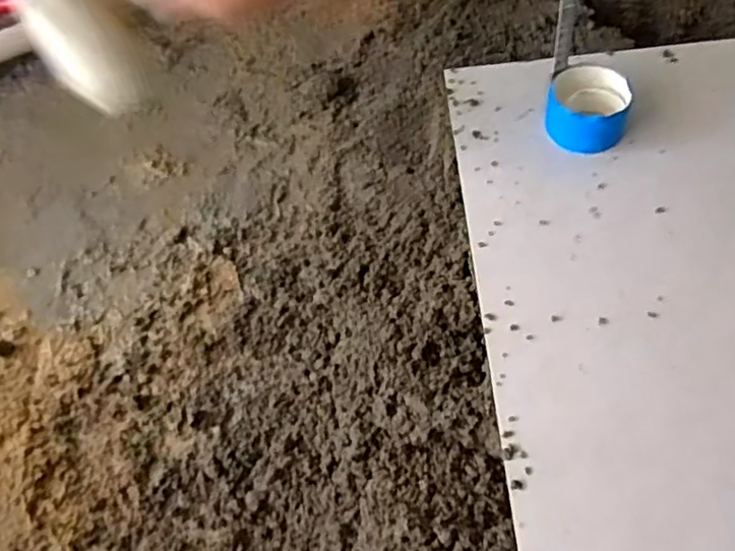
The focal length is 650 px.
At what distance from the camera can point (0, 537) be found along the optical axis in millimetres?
556

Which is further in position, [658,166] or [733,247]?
[658,166]

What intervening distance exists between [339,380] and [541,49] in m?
0.405

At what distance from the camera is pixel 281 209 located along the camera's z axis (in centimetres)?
72.2

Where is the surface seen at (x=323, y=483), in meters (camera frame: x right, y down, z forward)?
(-0.034, 0.170, 0.538)

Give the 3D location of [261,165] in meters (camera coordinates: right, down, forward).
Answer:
(-0.118, -0.126, 0.764)

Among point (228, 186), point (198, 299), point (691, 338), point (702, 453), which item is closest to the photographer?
point (702, 453)

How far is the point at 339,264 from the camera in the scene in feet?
2.104

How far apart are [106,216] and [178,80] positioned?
220 mm

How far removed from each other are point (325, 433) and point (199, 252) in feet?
0.832

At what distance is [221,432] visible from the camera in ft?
1.930

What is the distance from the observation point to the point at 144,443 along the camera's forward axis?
0.595m

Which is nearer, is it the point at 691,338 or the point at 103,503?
the point at 691,338

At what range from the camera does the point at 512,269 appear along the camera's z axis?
0.533 meters

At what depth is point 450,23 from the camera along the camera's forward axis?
72.0 cm

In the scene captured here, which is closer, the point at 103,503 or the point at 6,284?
the point at 103,503

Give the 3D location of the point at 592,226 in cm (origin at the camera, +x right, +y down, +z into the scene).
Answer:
(19.5, -4.3, 54.8)

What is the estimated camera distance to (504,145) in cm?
60.6

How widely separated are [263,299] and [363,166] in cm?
18.7

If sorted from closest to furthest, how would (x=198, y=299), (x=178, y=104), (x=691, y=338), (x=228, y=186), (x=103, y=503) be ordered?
(x=691, y=338)
(x=103, y=503)
(x=198, y=299)
(x=228, y=186)
(x=178, y=104)

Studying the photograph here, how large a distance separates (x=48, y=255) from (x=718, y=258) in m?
0.659

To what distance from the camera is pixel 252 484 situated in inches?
21.76

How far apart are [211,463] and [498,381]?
10.14 inches
